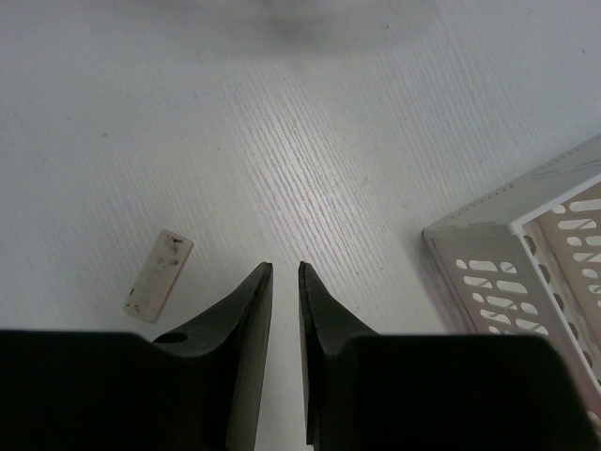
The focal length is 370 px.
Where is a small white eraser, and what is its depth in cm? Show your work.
Location: (170, 251)
Opposite edges: (137, 317), (178, 235)
Size in the image = sqrt((178 - 137)^2 + (317 - 235)^2) = 92 px
Actual size: about 5.7 cm
Distance = focal length * actual size / size in the image = 370 * 5.7 / 92 = 22.9 cm
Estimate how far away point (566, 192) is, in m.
0.175
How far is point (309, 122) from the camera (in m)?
0.250
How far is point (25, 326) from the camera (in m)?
0.220
